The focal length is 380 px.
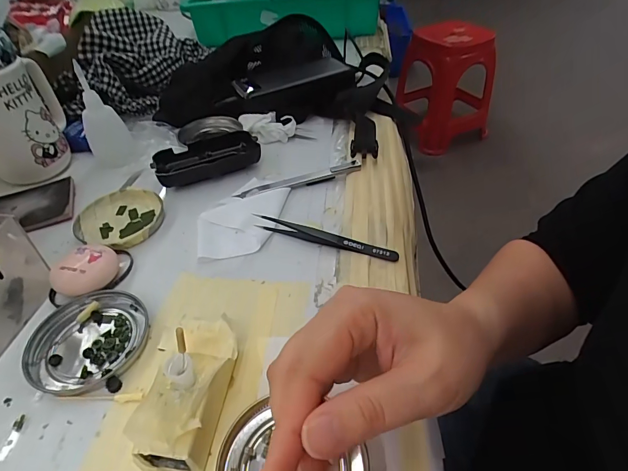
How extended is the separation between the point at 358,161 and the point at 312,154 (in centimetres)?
6.9

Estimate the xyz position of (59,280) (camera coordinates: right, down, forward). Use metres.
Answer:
(-0.195, 0.034, 0.294)

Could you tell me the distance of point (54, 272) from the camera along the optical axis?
0.975 feet

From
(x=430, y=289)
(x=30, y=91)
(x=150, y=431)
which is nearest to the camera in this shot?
(x=150, y=431)

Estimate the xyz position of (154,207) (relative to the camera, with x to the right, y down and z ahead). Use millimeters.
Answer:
(-157, -28, 377)

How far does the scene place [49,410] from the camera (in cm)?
23.9

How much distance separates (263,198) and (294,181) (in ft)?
0.130

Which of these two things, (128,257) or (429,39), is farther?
(429,39)

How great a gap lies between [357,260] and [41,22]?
23.22 inches

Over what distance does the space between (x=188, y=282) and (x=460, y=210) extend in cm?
140.5

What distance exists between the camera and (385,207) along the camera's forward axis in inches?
14.16

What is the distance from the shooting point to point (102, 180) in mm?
436

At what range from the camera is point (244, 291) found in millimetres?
302

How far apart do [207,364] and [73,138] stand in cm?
37.8

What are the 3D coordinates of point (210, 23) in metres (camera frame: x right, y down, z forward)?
(-0.189, -0.388, 0.701)

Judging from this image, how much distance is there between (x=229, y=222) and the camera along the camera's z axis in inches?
14.15

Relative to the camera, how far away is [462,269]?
5.137 feet

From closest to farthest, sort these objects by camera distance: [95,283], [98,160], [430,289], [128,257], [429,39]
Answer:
[95,283], [128,257], [98,160], [430,289], [429,39]

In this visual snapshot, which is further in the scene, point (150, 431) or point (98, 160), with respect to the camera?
point (98, 160)

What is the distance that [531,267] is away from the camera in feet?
1.010

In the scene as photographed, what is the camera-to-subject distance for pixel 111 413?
23.6cm

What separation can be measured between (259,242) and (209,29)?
1.863ft

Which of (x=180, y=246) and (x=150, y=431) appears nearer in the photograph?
(x=150, y=431)
